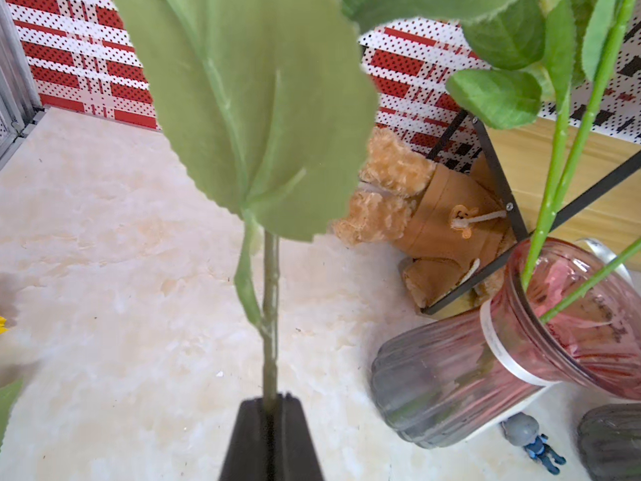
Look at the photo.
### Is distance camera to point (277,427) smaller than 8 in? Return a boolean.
True

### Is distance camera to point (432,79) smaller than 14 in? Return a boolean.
False

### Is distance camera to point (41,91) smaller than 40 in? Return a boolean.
True

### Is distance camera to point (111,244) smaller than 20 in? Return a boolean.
True

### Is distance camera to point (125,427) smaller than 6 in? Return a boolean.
False

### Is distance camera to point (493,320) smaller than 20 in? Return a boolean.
True

